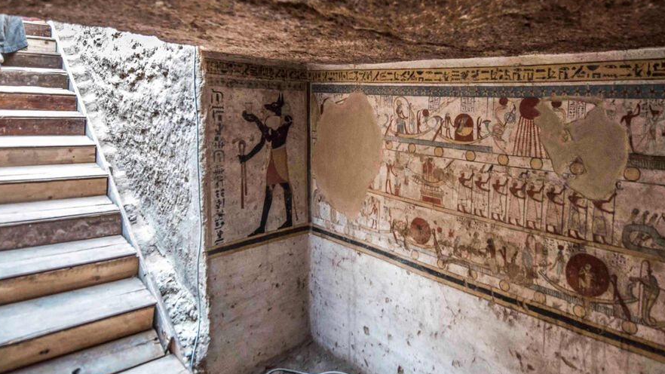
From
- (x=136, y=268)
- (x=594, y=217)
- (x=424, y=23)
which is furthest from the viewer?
(x=136, y=268)

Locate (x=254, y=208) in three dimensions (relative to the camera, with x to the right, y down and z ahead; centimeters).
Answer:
(-55, 15, 333)

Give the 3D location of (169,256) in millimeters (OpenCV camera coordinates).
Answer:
(-1179, 500, 3469)

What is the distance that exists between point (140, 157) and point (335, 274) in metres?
1.78

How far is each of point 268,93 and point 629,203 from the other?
7.82 ft

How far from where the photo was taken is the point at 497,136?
7.66ft

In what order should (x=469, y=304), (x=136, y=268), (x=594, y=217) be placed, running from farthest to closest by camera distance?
(x=136, y=268) → (x=469, y=304) → (x=594, y=217)

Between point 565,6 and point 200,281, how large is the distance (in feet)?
9.07

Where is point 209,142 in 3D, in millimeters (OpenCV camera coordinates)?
(-794, -295, 3012)

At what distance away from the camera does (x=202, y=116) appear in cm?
295

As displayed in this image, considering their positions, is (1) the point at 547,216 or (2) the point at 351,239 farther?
(2) the point at 351,239

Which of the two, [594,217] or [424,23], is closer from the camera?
[424,23]

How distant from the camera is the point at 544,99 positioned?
6.94 feet

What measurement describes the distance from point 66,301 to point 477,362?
247 centimetres

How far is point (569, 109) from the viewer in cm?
202

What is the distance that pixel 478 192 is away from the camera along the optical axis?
2.48 m

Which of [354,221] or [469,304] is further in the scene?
[354,221]

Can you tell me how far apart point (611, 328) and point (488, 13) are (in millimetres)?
1583

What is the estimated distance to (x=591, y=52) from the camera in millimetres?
1908

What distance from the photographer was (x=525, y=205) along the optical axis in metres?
2.25

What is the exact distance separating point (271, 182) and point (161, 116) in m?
0.91

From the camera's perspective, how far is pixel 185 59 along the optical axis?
300 cm

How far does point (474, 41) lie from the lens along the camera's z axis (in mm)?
1840
